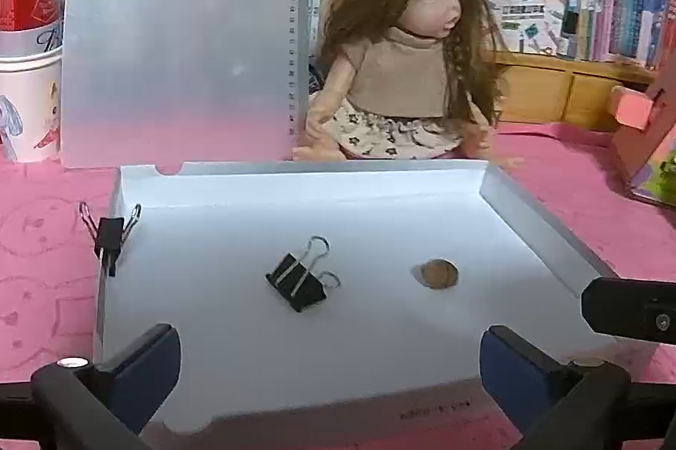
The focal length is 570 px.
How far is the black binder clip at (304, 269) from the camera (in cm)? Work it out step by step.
True size ~ 3.1 cm
Edge pixels: (293, 254), (325, 297)
Size in the image = sqrt((325 - 293)**2 + (297 - 254)**2) = 54 px
Distance from the camera = focal length * true size / size in the image = 570 * 3.1 / 54 = 32.7 cm
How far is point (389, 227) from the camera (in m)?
0.406
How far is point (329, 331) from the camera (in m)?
0.304
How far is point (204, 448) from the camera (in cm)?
21.2
